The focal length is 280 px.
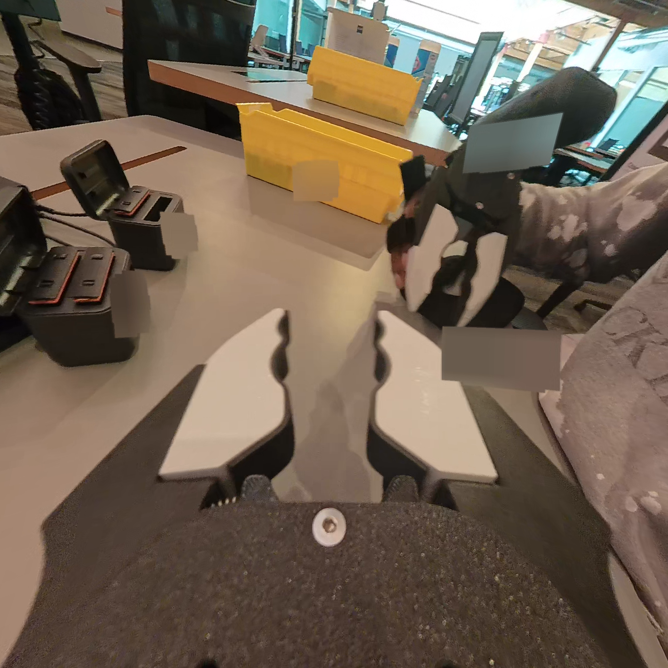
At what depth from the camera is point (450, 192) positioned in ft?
0.781

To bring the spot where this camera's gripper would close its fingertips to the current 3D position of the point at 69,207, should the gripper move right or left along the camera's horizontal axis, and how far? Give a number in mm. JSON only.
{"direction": "left", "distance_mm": 304}

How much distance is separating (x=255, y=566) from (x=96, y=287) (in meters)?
0.198

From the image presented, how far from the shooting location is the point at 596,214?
1.020ft

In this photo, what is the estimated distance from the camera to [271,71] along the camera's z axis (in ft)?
3.621

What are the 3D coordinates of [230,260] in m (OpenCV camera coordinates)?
(-0.118, -0.085, 0.320)

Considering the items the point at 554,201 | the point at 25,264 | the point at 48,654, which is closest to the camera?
the point at 48,654

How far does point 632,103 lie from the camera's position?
14.263 ft

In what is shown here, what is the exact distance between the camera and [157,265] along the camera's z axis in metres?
0.274

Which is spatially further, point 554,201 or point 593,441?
point 554,201

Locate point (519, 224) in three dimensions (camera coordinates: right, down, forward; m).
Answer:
(0.165, -0.098, 0.250)

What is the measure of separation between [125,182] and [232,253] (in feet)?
0.383

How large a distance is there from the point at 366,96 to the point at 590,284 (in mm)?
2632

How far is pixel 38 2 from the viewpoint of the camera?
4.132 ft

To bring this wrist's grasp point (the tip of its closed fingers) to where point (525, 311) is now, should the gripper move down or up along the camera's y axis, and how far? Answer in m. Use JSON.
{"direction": "up", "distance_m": 0.031}

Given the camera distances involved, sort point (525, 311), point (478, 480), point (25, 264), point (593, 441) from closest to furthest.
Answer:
point (478, 480) < point (25, 264) < point (593, 441) < point (525, 311)

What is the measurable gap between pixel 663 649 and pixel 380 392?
0.253m

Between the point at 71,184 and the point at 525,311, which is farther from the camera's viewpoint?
the point at 525,311

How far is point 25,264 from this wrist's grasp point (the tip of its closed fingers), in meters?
0.198

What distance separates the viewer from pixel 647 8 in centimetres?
396.1

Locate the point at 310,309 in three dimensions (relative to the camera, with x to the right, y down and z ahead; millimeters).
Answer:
(-24, -26, 292)

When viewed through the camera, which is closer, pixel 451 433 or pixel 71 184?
pixel 451 433

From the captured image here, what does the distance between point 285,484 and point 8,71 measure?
17.445 ft

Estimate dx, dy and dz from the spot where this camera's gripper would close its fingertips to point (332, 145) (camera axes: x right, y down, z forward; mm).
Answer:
(-2, -280, 287)

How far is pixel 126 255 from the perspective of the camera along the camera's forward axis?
0.687 feet

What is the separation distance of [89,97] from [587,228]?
140.2 centimetres

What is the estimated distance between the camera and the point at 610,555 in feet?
0.604
